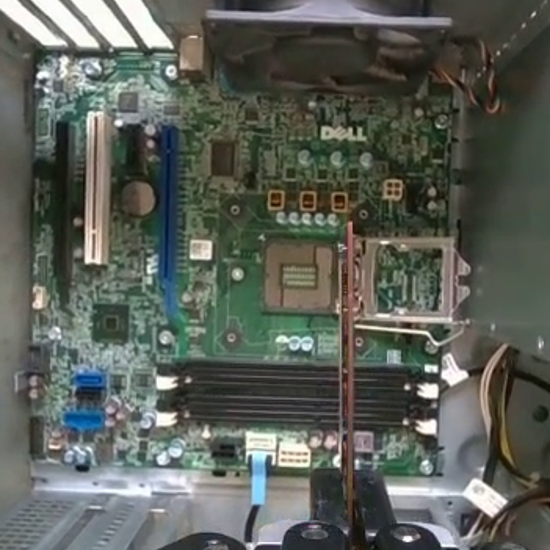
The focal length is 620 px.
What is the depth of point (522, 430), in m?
0.377
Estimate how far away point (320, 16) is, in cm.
21.9
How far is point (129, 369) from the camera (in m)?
0.369
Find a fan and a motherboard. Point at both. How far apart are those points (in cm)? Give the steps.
Fan: at (325, 21), depth ≈ 21.9 cm
Motherboard: at (196, 204), depth ≈ 36.3 cm
Offset across the image ≈ 8.3 cm
Depth offset = 36.3 − 21.9 = 14.4 cm
Total distance = √(offset across the image² + depth offset²) = √(8.3² + 14.4²) = 16.6 cm
